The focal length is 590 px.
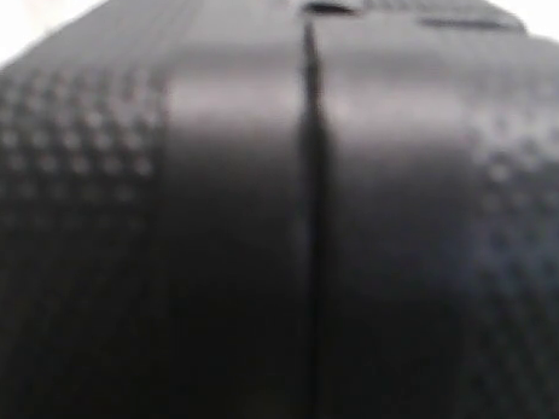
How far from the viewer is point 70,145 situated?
47 mm

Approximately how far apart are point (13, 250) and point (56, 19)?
20.05 inches

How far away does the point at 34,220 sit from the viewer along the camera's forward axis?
0.048 meters

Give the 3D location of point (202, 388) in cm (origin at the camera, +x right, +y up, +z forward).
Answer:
(-0.7, -1.5, 5.2)

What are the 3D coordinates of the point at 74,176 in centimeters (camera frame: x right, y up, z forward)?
(-1.6, 0.3, 4.7)

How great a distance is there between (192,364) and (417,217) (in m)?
0.022

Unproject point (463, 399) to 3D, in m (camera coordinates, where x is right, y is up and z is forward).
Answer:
(0.015, -0.016, 0.051)

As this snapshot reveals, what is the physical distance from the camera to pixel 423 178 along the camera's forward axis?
0.046 metres

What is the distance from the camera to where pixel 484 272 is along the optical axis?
0.154 ft

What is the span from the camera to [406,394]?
0.051 m

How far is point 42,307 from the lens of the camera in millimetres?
50

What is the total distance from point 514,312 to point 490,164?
0.012m

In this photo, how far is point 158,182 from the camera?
4.7 centimetres

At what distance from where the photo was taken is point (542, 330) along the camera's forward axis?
0.049 metres

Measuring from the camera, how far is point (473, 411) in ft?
0.170

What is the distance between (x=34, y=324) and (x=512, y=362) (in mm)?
40
